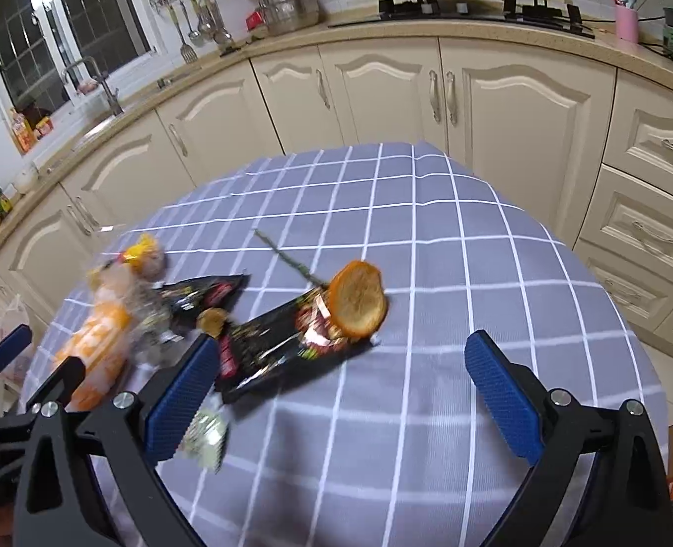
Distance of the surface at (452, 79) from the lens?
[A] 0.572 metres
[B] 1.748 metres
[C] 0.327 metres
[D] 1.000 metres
[A] 0.572 metres

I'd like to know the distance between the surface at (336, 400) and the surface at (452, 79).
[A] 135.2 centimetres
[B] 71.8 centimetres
[B] 71.8 centimetres

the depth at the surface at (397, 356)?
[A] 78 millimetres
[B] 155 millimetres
[B] 155 millimetres

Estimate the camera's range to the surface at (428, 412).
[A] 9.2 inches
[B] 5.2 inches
[B] 5.2 inches

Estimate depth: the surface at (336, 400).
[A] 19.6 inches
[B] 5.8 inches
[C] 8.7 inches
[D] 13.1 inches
[B] 5.8 inches

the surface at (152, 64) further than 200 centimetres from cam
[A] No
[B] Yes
[A] No

